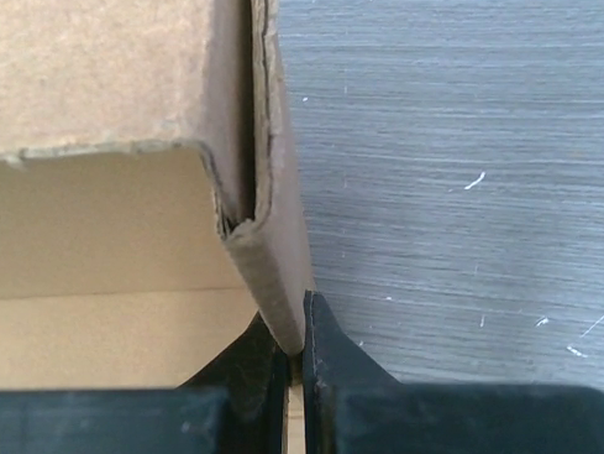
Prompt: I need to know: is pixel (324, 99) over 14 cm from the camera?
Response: yes

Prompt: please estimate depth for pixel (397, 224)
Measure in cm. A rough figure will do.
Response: approx. 24 cm

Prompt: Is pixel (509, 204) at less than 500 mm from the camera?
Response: yes

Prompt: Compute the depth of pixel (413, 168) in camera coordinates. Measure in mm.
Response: approx. 247 mm

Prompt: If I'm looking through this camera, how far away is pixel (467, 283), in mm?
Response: approx. 225 mm

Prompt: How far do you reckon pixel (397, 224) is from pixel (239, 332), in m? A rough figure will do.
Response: approx. 0.09 m

